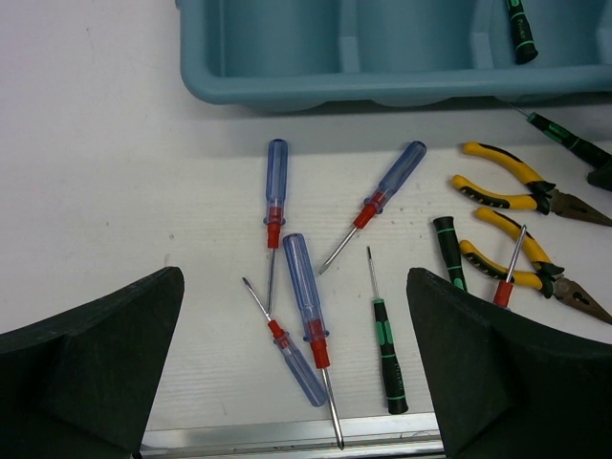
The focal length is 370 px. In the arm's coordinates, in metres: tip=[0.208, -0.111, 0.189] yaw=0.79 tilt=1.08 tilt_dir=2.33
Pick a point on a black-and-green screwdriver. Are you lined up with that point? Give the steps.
Black-and-green screwdriver: pixel (389, 365)
Going straight down, the gripper lands at: (294, 292)
Gap right in the picture ≈ 0.083 m
Gap up in the picture ≈ -0.064 m
Picture right, in the arm's axes = (cos(yaw), sin(yaw)) = (cos(0.79), sin(0.79)) = (0.704, 0.710)
Picture up, in the arm's axes = (-sin(yaw), cos(yaw)) = (-0.710, 0.704)
Move = gap right × picture right + gap up × picture up = 0.083 × (0.704, 0.710) + (-0.064) × (-0.710, 0.704) = (0.104, 0.014) m
Target = tip + move = (0.208, -0.111) + (0.104, 0.014) = (0.312, -0.097) m
Length of the move = √(0.104² + 0.014²) = 0.105 m
Lined up (within 0.02 m)? 0.105 ≥ 0.02, so no
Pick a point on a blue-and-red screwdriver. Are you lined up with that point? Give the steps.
Blue-and-red screwdriver: pixel (415, 150)
Going straight down, the gripper lands at: (294, 292)
Gap right in the picture ≈ 0.115 m
Gap up in the picture ≈ 0.131 m
Picture right, in the arm's axes = (cos(yaw), sin(yaw)) = (cos(0.79), sin(0.79)) = (0.704, 0.710)
Picture up, in the arm's axes = (-sin(yaw), cos(yaw)) = (-0.710, 0.704)
Move = gap right × picture right + gap up × picture up = 0.115 × (0.704, 0.710) + 0.131 × (-0.710, 0.704) = (-0.012, 0.174) m
Target = tip + move = (0.208, -0.111) + (-0.012, 0.174) = (0.196, 0.063) m
Length of the move = √((-0.012)² + 0.174²) = 0.174 m
Lined up (within 0.02 m)? 0.174 ≥ 0.02, so no
